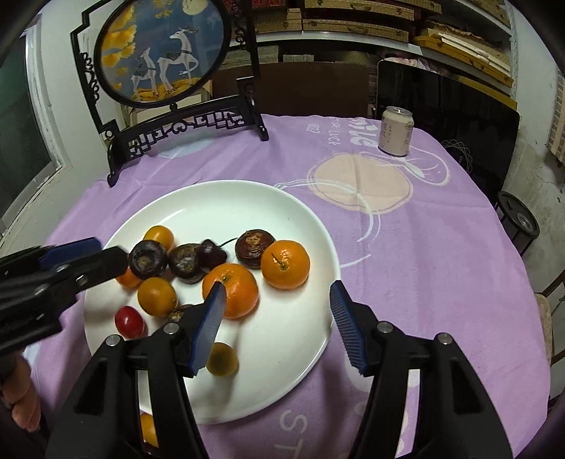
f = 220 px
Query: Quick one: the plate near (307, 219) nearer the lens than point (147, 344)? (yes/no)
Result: no
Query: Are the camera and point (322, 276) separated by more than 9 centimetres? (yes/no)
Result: yes
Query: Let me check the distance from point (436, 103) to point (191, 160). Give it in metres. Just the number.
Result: 1.082
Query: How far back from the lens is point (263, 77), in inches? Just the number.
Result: 34.8
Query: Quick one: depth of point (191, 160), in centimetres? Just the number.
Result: 39.8
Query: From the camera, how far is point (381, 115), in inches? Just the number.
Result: 34.1
